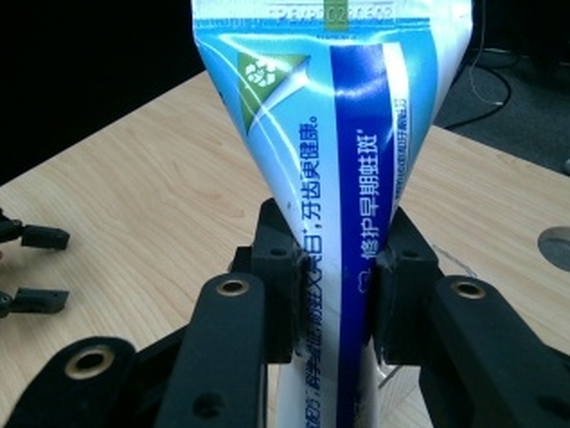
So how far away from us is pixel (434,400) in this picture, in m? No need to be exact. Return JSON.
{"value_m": 0.07}
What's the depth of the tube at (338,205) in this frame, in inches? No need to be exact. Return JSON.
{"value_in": 3}
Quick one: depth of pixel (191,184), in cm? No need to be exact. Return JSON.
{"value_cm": 45}
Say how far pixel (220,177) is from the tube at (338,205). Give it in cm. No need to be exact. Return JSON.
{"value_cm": 38}
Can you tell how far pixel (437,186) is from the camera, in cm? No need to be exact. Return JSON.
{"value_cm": 39}
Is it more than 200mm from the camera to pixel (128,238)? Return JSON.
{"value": true}
